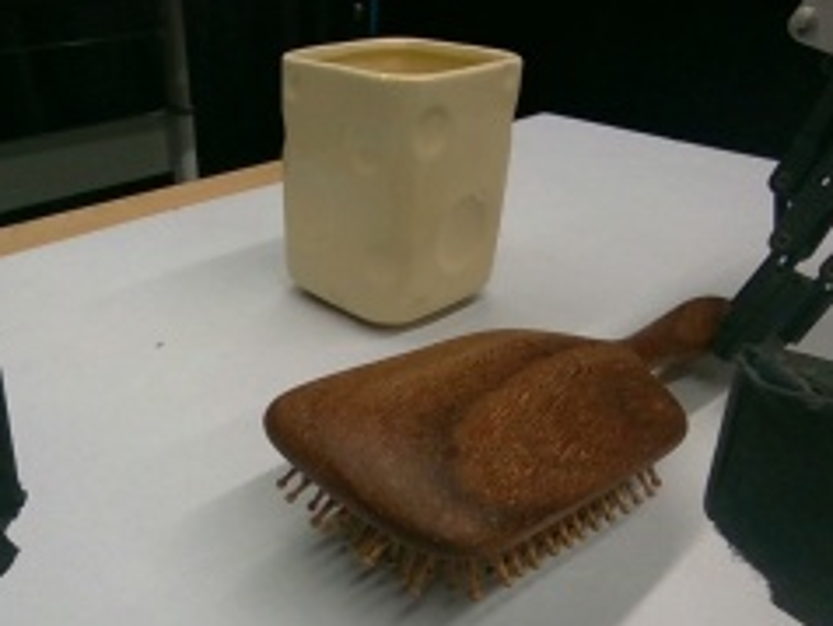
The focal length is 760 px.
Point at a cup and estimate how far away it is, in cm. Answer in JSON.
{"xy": [397, 103], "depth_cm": 28.7}
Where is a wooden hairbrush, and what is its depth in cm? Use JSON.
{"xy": [470, 449], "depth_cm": 20.1}
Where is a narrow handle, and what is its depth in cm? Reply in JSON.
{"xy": [670, 344], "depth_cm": 28.6}
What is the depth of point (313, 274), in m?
0.360
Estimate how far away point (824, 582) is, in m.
0.078
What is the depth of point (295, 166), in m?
0.337
